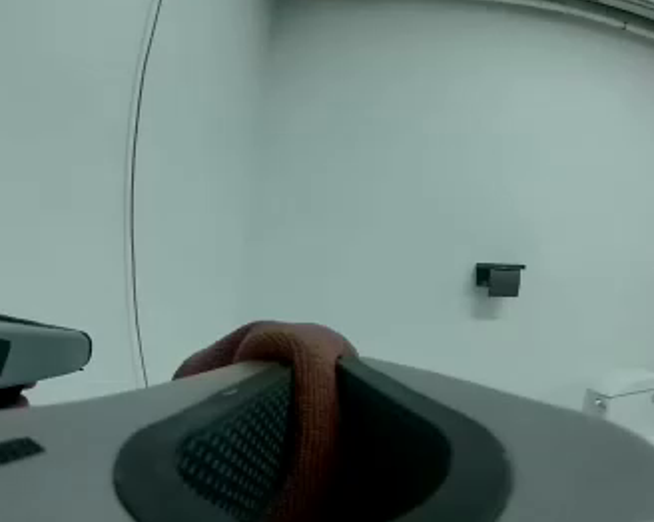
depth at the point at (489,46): 115 centimeters
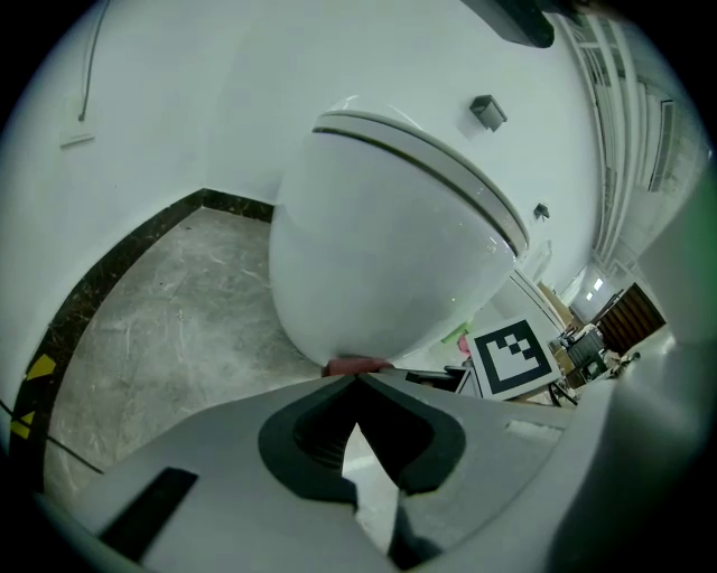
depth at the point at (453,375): 13 centimeters
